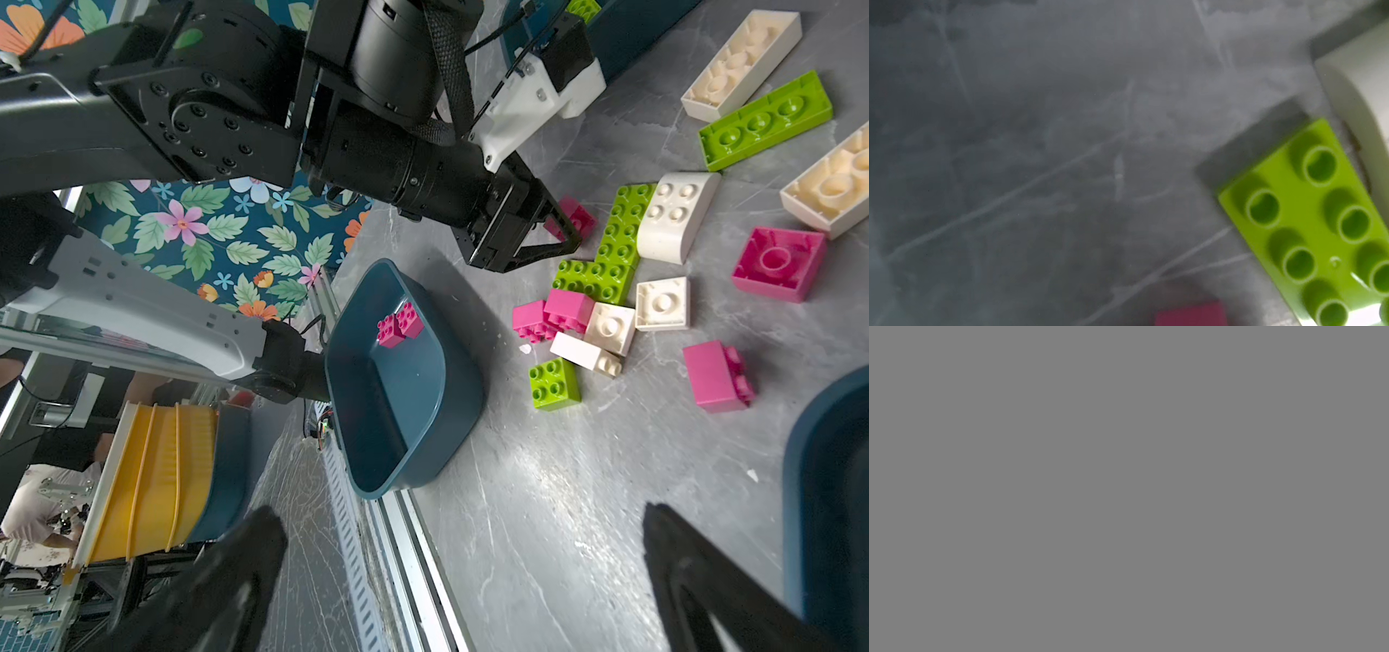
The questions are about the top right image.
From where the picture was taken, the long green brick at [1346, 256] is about 8.3 cm away.
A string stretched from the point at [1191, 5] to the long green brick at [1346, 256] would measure 7.1 cm.
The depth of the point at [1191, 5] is 9.3 cm.
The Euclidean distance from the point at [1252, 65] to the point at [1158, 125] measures 2.8 cm.
